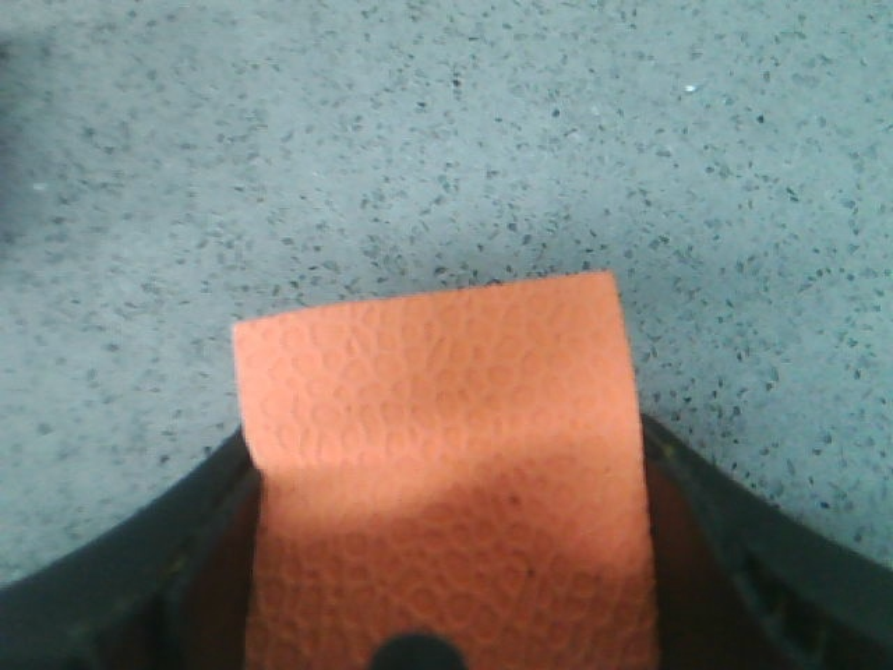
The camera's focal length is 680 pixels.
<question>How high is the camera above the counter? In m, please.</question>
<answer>0.166 metres.</answer>
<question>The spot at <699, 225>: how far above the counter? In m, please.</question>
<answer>0.000 metres.</answer>
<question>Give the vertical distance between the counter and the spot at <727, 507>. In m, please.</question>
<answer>0.077 metres.</answer>
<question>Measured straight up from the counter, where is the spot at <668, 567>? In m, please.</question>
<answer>0.066 metres.</answer>
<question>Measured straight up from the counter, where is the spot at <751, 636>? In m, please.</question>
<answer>0.083 metres.</answer>
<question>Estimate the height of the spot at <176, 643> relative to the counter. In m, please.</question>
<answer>0.086 metres.</answer>
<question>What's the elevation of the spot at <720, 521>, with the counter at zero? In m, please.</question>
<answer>0.079 metres.</answer>
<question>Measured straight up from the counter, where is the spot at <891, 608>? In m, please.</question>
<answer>0.094 metres.</answer>
